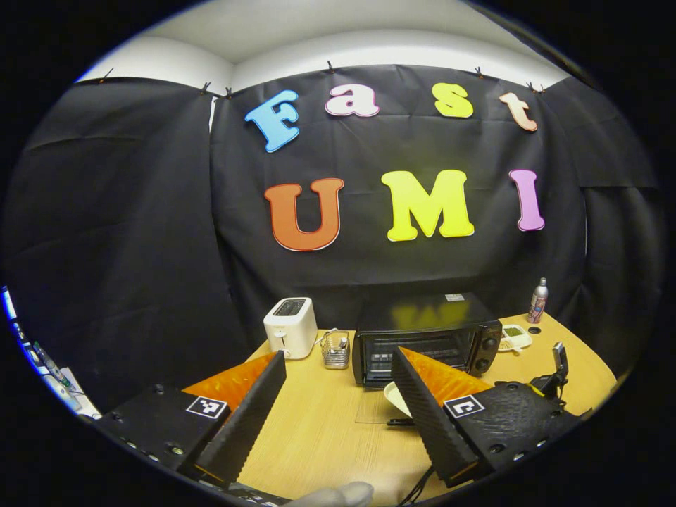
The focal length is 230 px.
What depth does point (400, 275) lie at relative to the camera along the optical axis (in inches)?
30.07

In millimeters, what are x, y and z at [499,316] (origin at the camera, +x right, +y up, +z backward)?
(658, -288, -710)

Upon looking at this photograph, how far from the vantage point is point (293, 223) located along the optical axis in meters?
0.81

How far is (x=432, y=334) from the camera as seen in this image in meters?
0.38

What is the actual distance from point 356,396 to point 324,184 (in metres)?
0.75

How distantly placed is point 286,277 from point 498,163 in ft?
3.24

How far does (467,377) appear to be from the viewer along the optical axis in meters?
0.09

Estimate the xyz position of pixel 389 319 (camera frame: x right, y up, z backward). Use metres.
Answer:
(0.114, -0.165, -0.469)

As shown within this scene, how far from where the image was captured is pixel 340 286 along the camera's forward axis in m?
0.80

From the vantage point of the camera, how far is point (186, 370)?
585mm

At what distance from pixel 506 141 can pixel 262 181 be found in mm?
1037

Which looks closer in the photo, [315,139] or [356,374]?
[356,374]

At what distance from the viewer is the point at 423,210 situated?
73.7 centimetres

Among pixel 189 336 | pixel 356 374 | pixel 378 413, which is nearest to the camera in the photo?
pixel 378 413

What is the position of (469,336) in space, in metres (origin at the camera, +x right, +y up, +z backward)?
(0.290, -0.206, -0.405)

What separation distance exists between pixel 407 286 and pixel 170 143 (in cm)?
107.4

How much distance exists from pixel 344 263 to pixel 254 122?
0.80 metres

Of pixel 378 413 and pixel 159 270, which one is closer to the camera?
pixel 378 413

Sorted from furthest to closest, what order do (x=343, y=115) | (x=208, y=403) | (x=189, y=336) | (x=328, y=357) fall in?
(x=343, y=115), (x=189, y=336), (x=328, y=357), (x=208, y=403)

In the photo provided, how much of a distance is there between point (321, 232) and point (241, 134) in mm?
612

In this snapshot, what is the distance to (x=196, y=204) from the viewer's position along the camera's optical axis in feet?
2.29

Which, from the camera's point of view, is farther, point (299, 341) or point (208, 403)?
point (299, 341)

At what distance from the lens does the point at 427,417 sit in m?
0.07
